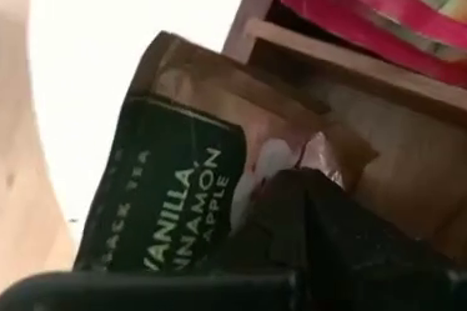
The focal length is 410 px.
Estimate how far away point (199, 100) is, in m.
0.086
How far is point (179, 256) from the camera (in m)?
0.084
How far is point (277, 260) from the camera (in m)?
0.061
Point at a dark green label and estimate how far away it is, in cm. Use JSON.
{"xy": [160, 210], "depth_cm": 8.3}
